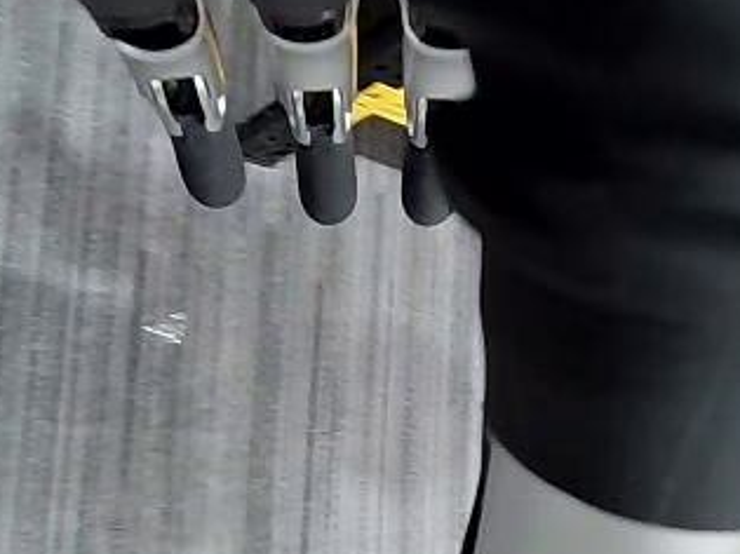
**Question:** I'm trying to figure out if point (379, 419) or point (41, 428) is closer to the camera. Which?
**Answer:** point (41, 428)

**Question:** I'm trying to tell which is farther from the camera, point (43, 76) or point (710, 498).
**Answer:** point (43, 76)

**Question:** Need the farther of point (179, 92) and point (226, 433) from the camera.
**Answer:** point (226, 433)

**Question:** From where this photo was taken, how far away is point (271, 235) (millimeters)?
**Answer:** 740

